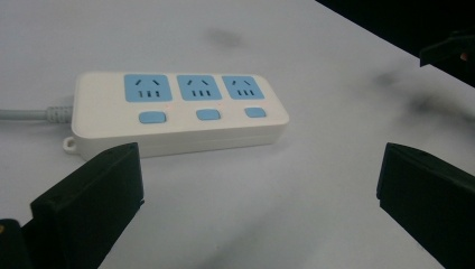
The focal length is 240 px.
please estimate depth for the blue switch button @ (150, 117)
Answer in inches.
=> 6.9 inches
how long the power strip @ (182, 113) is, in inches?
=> 6.5 inches
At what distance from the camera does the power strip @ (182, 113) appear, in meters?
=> 0.186 meters
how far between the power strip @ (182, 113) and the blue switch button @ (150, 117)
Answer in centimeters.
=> 2.3 centimeters
